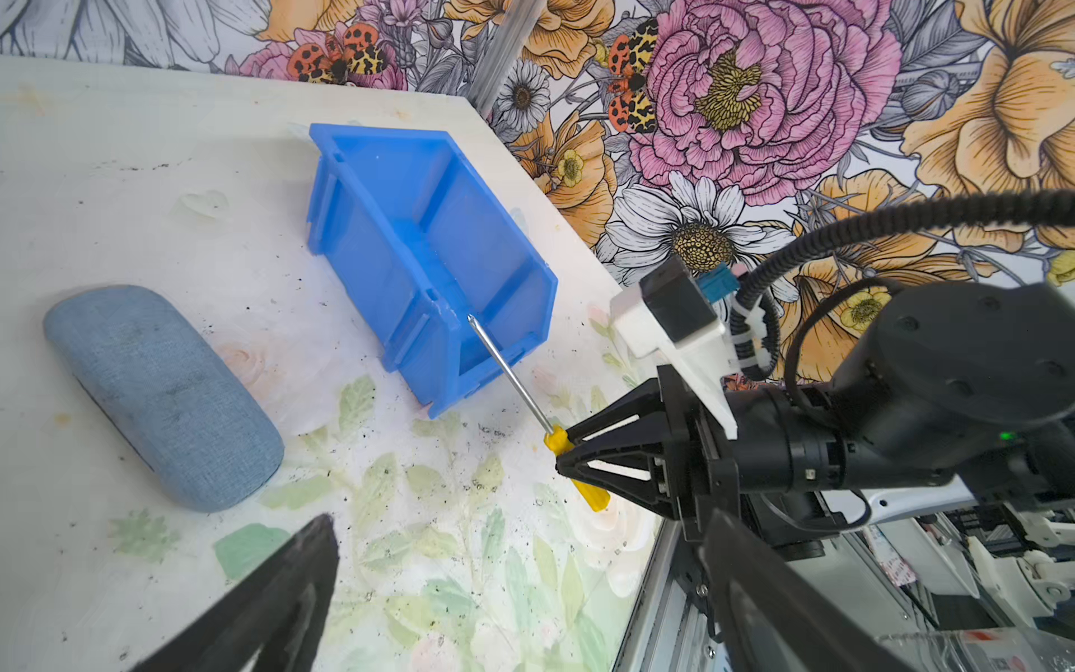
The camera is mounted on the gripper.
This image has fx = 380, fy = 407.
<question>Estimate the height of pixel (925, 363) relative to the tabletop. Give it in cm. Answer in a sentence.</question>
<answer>It's 30.8 cm up.</answer>
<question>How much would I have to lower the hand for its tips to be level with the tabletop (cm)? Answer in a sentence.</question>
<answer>The drop is 23.8 cm.</answer>
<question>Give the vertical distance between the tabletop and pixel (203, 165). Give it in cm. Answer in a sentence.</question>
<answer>Its height is 0.0 cm.</answer>
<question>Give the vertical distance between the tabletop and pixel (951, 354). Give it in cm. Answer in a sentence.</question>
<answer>Its height is 31.4 cm.</answer>
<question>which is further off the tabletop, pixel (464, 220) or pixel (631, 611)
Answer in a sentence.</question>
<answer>Pixel (464, 220) is higher.</answer>
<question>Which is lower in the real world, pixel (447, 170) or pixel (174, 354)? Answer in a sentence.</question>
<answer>Pixel (174, 354) is lower.</answer>
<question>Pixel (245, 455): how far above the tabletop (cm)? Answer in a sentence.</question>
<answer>It's 3.0 cm up.</answer>
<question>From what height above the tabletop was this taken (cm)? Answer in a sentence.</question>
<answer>The camera is at 32.7 cm.</answer>
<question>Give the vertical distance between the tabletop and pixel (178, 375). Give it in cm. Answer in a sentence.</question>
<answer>Its height is 3.3 cm.</answer>
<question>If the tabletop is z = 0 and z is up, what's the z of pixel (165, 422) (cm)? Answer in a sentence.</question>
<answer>Its height is 3.4 cm.</answer>
